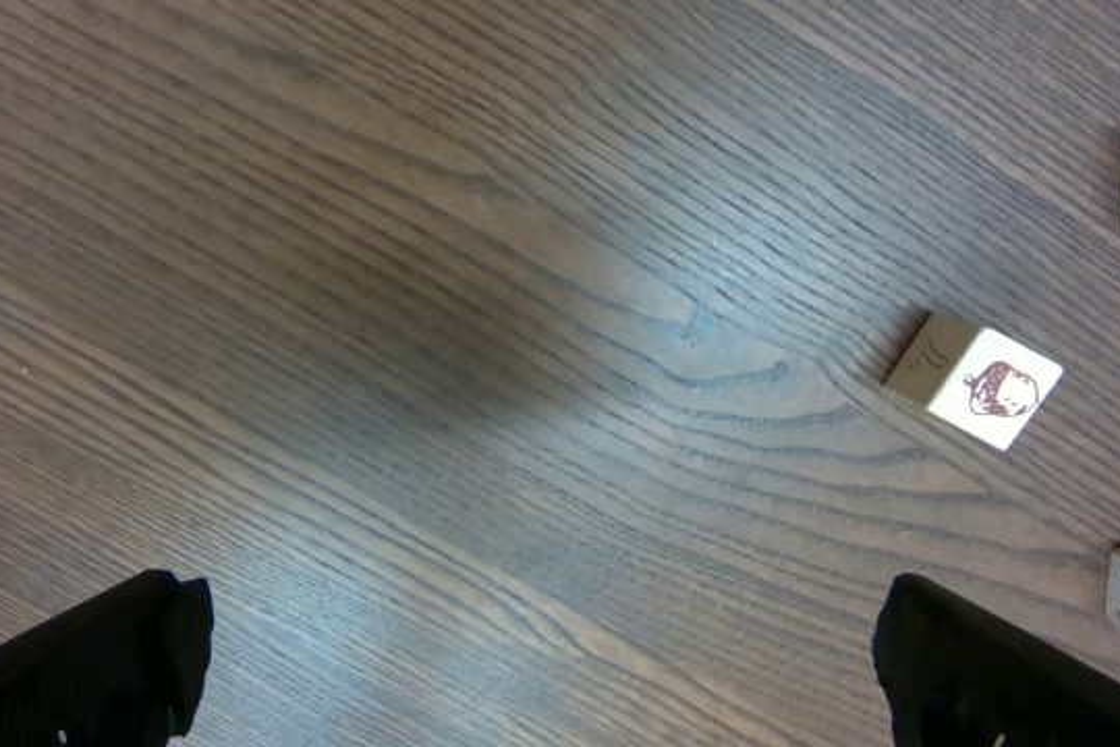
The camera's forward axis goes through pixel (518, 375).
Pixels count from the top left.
1. Suppose the camera sits at the origin with axes x right, y down, z forward. Where, in centimetres, is the face drawing?
(15.0, 0.5, 20.6)
